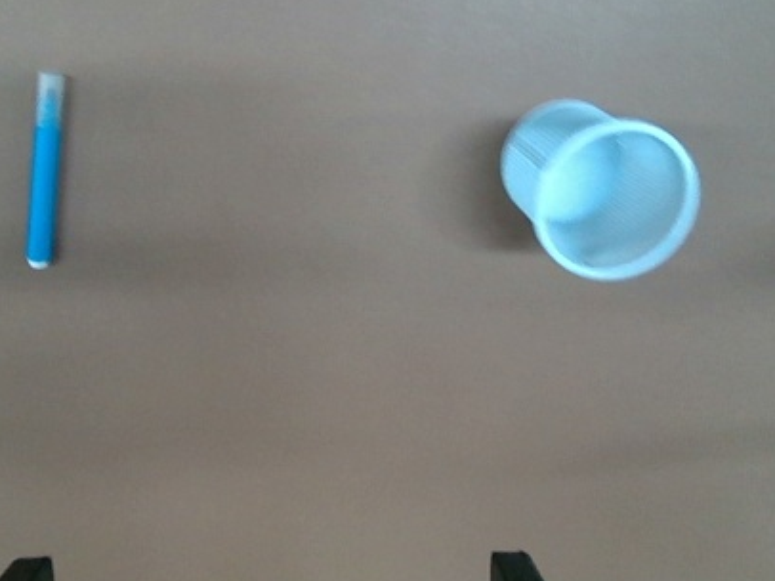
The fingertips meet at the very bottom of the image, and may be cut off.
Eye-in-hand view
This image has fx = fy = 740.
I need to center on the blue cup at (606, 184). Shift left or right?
Right
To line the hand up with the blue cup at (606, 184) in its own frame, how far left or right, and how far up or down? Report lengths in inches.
8 in right, then 4 in up
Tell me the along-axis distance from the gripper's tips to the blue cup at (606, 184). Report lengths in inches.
Around 13 in
